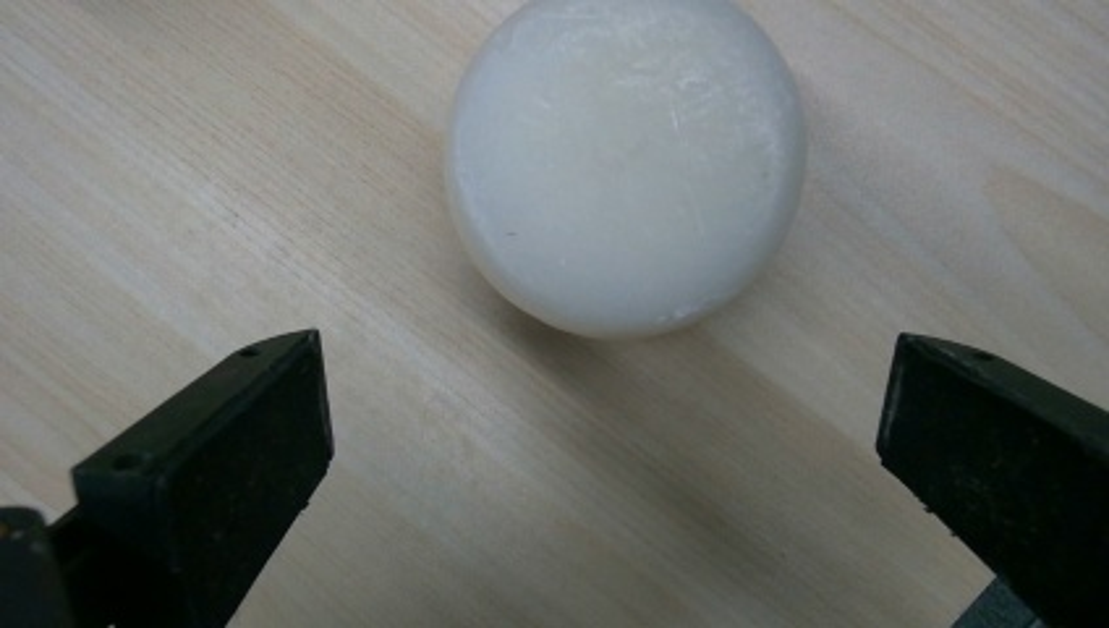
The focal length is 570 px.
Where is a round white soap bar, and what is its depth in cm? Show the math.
Position in the image: (626, 150)
Edges: (448, 168), (801, 168)
Size in pixels = 801 − 448 = 353 px
Physical size ≈ 6.0 cm
Depth = focal length × physical size / size in pixels = 570 × 6.0 / 353 = 9.7 cm
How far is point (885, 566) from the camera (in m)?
0.128
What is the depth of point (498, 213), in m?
0.097
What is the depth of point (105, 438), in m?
0.152
